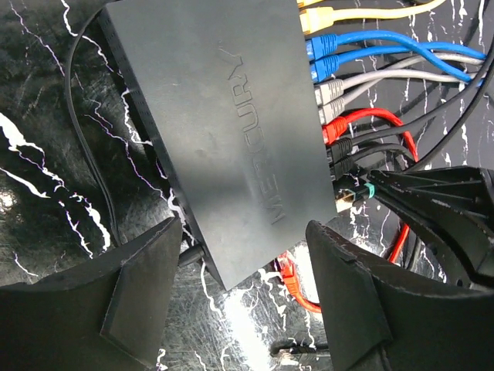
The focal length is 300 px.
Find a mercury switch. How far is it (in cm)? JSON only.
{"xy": [231, 131], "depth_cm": 16.0}
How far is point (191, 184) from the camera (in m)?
0.155
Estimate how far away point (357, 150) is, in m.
0.253
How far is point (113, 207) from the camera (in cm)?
16.2
